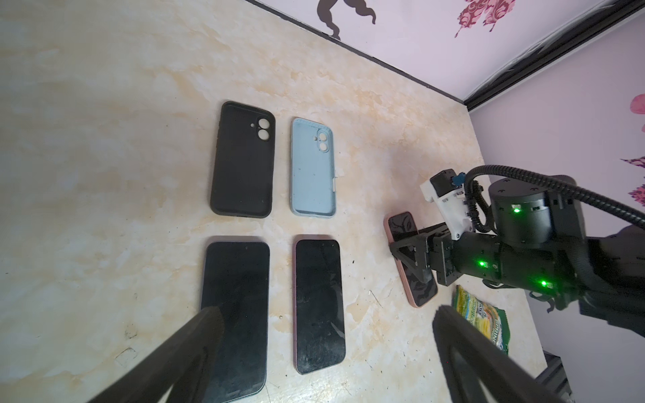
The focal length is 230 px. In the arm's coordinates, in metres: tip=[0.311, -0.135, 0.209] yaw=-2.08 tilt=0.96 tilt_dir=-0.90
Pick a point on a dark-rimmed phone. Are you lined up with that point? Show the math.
Dark-rimmed phone: at (237, 314)
Going straight down, the gripper lands at: (239, 304)
Gap right in the image ≈ -0.001 m
Gap up in the image ≈ -0.009 m
Image right, in the arm's axes = (cos(yaw), sin(yaw)) = (cos(-2.08), sin(-2.08)) = (-0.487, -0.873)
Image up, in the arm's axes = (-sin(yaw), cos(yaw)) = (0.873, -0.487)
Move = gap right * image right + gap up * image up = -0.001 * (-0.487, -0.873) + (-0.009) * (0.873, -0.487) = (-0.007, 0.005) m
Goal = tip + move = (0.311, -0.135) + (-0.007, 0.005) = (0.304, -0.130) m
Length of the move = sqrt((-0.007)^2 + 0.005^2) = 0.009 m
Lined up (within 0.02 m)? 0.009 < 0.02, so yes
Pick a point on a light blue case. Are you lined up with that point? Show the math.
Light blue case: at (312, 170)
Going straight down, the gripper lands at: (239, 304)
Gap right in the image ≈ 0.088 m
Gap up in the image ≈ 0.179 m
Image right, in the arm's axes = (cos(yaw), sin(yaw)) = (cos(-2.08), sin(-2.08)) = (-0.487, -0.873)
Image up, in the arm's axes = (-sin(yaw), cos(yaw)) = (0.873, -0.487)
Move = gap right * image right + gap up * image up = 0.088 * (-0.487, -0.873) + 0.179 * (0.873, -0.487) = (0.113, -0.164) m
Goal = tip + move = (0.311, -0.135) + (0.113, -0.164) = (0.424, -0.299) m
Length of the move = sqrt(0.113^2 + (-0.164)^2) = 0.199 m
Lined up (within 0.02 m)? 0.199 >= 0.02, so no
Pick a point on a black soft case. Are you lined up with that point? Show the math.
Black soft case: at (243, 160)
Going straight down, the gripper lands at: (239, 304)
Gap right in the image ≈ -0.018 m
Gap up in the image ≈ 0.164 m
Image right, in the arm's axes = (cos(yaw), sin(yaw)) = (cos(-2.08), sin(-2.08)) = (-0.487, -0.873)
Image up, in the arm's axes = (-sin(yaw), cos(yaw)) = (0.873, -0.487)
Move = gap right * image right + gap up * image up = -0.018 * (-0.487, -0.873) + 0.164 * (0.873, -0.487) = (0.152, -0.064) m
Goal = tip + move = (0.311, -0.135) + (0.152, -0.064) = (0.463, -0.199) m
Length of the move = sqrt(0.152^2 + (-0.064)^2) = 0.165 m
Lined up (within 0.02 m)? 0.165 >= 0.02, so no
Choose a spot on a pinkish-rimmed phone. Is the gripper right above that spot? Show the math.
Pinkish-rimmed phone: at (319, 303)
Going straight down, the gripper lands at: (239, 304)
Gap right in the image ≈ 0.101 m
Gap up in the image ≈ -0.001 m
Image right, in the arm's axes = (cos(yaw), sin(yaw)) = (cos(-2.08), sin(-2.08)) = (-0.487, -0.873)
Image up, in the arm's axes = (-sin(yaw), cos(yaw)) = (0.873, -0.487)
Move = gap right * image right + gap up * image up = 0.101 * (-0.487, -0.873) + (-0.001) * (0.873, -0.487) = (-0.050, -0.088) m
Goal = tip + move = (0.311, -0.135) + (-0.050, -0.088) = (0.261, -0.223) m
Length of the move = sqrt((-0.050)^2 + (-0.088)^2) = 0.101 m
Lined up (within 0.02 m)? 0.101 >= 0.02, so no
